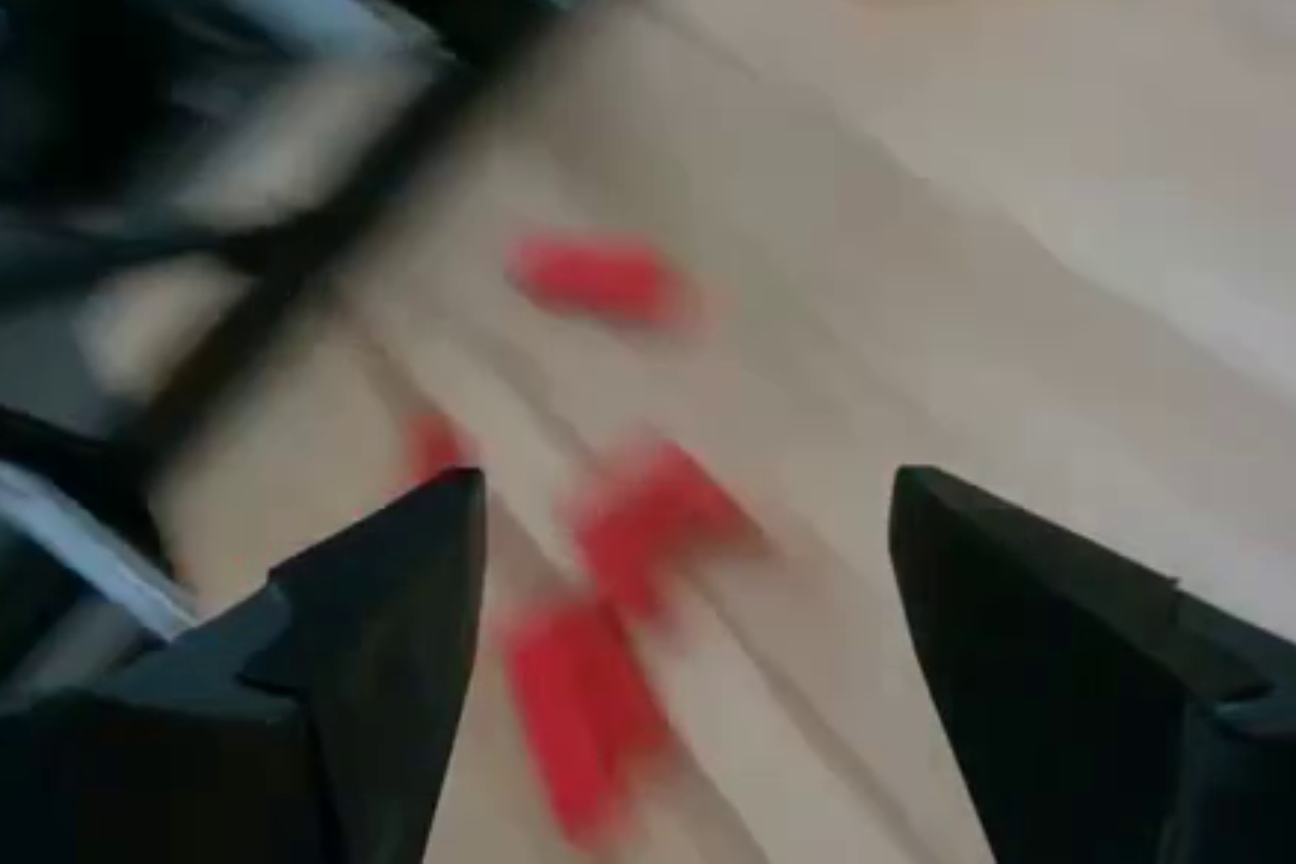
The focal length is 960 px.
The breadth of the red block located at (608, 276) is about 3.6 cm.
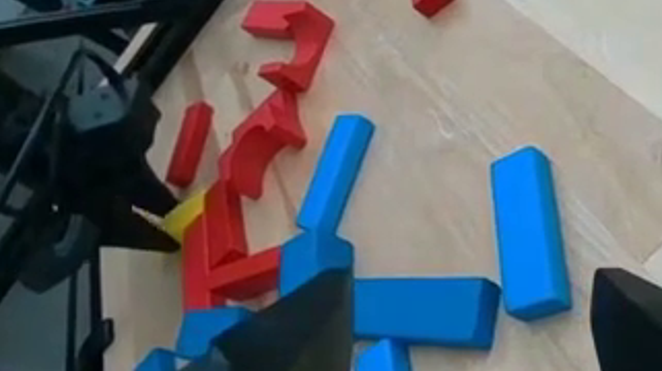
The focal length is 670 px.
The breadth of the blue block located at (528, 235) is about 2.7 cm.
